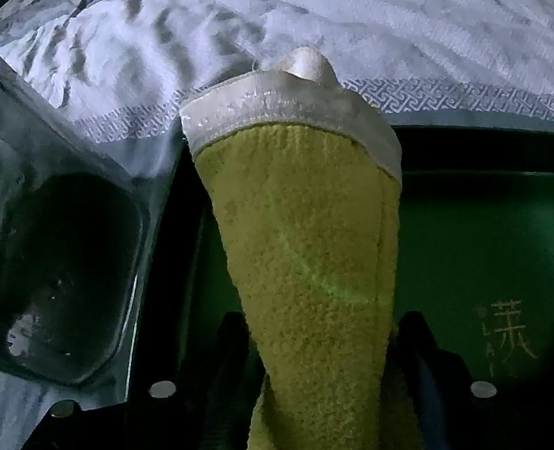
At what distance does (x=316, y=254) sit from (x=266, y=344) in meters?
0.028

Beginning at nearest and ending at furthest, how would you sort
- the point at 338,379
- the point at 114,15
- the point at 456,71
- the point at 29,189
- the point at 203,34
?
the point at 338,379 < the point at 29,189 < the point at 456,71 < the point at 203,34 < the point at 114,15

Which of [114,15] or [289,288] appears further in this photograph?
[114,15]

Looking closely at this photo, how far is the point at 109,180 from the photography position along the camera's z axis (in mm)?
156

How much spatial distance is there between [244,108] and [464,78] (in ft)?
0.532

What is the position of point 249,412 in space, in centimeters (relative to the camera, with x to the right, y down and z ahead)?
(-1.2, 7.2, 12.5)

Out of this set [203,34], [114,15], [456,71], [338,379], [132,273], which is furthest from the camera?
[114,15]

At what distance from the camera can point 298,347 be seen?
0.288ft

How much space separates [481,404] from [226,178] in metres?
0.101

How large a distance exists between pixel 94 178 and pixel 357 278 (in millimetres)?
119

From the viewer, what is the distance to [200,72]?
229 millimetres

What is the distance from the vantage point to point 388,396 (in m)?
0.099

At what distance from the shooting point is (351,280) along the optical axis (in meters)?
0.095

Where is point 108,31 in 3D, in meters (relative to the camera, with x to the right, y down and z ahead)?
(-0.190, -0.208, 0.316)

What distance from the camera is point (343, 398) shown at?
0.080 metres

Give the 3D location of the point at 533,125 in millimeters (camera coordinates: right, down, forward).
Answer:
(156, -63, 172)

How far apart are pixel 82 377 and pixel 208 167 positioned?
115 millimetres

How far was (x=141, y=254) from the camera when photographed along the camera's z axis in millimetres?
173

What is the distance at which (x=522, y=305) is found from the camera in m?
0.124

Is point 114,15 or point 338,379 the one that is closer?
point 338,379

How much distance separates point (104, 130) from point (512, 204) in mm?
256

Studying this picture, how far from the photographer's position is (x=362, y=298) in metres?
0.094

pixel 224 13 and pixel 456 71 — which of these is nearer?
pixel 456 71
